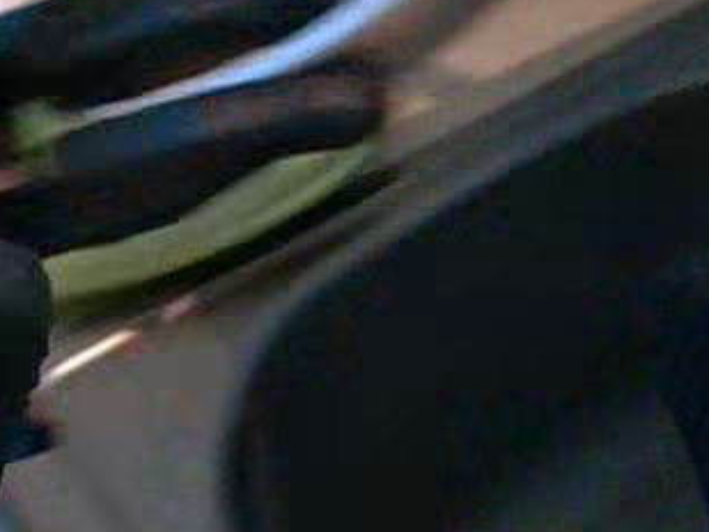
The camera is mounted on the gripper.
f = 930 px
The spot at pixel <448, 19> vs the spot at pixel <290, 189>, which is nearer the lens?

The spot at pixel <448, 19>

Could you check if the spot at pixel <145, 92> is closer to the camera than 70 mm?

No

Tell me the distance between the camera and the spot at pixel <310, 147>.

~157 mm

